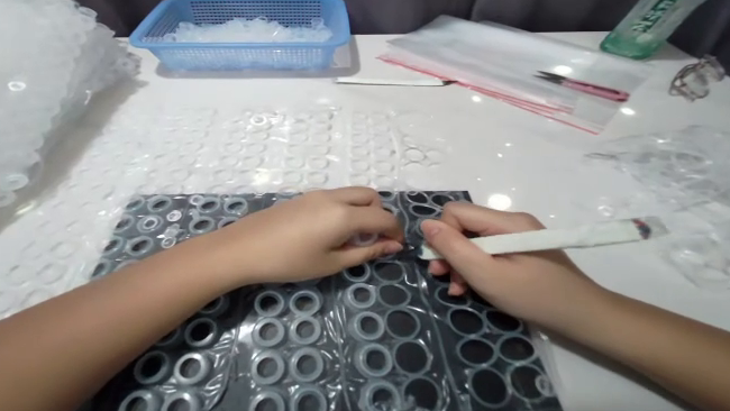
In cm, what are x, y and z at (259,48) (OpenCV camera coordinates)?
(-12.9, -25.2, 38.6)

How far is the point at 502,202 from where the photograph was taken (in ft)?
1.12

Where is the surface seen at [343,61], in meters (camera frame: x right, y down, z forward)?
(-0.027, -0.257, 0.447)

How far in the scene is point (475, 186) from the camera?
0.35 metres

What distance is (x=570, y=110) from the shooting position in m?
0.42

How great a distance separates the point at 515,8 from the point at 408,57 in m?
0.22

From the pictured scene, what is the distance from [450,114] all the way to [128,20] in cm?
49.7

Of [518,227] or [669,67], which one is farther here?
[669,67]

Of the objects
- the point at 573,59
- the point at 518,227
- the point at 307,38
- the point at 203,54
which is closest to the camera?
the point at 518,227

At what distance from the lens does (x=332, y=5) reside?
0.45 m

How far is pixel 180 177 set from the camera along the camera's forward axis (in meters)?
0.32

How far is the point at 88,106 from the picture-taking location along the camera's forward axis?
34.3cm

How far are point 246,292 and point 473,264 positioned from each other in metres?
0.15

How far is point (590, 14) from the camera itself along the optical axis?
556 mm

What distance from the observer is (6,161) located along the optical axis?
248 millimetres

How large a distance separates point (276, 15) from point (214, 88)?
0.21 m

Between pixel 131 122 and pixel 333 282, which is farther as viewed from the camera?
pixel 131 122

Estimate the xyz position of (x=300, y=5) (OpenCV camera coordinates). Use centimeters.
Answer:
(-9.4, -39.8, 45.8)

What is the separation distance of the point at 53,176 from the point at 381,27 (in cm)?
49.6

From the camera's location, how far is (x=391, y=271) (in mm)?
295

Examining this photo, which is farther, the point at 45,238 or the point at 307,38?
the point at 307,38

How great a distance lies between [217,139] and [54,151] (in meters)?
0.15

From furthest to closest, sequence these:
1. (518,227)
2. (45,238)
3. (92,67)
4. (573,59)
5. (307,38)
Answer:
1. (573,59)
2. (307,38)
3. (92,67)
4. (45,238)
5. (518,227)
